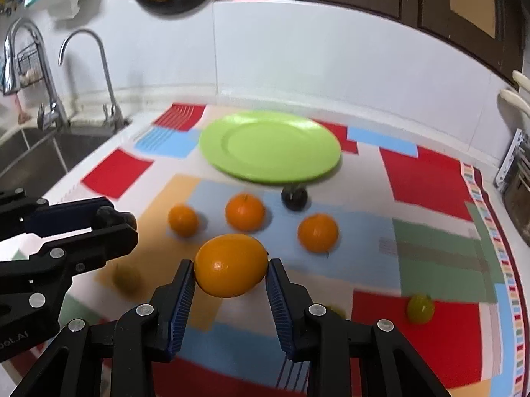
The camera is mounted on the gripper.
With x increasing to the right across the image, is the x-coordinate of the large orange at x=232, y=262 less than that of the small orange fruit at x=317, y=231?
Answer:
yes
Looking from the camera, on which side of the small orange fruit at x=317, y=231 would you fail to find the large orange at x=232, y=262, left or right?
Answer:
right
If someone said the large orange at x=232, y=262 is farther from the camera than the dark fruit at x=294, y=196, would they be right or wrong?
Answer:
wrong
